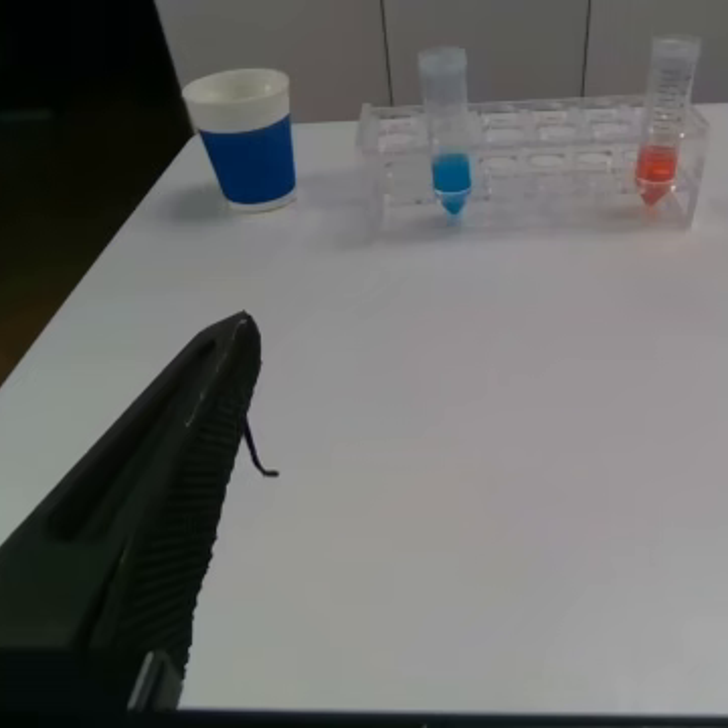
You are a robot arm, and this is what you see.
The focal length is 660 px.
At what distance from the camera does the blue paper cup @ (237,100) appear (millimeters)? 455 mm
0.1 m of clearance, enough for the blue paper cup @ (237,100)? yes
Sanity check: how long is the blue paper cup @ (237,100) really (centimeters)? 10 cm
